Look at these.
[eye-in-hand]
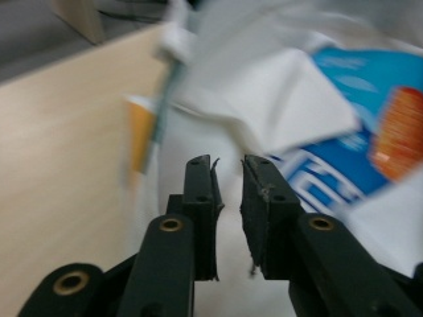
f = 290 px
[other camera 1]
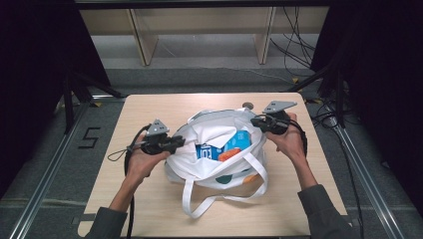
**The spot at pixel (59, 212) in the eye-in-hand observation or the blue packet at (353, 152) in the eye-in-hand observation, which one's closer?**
blue packet at (353, 152) in the eye-in-hand observation

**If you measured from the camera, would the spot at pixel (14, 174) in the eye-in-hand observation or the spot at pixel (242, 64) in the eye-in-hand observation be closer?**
spot at pixel (242, 64) in the eye-in-hand observation

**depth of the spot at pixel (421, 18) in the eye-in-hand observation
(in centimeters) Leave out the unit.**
23.1

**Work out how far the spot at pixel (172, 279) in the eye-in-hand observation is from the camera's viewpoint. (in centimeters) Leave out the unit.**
5.2

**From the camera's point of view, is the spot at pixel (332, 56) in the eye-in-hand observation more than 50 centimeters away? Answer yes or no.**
no

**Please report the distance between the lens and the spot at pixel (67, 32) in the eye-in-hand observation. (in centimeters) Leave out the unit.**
190.9

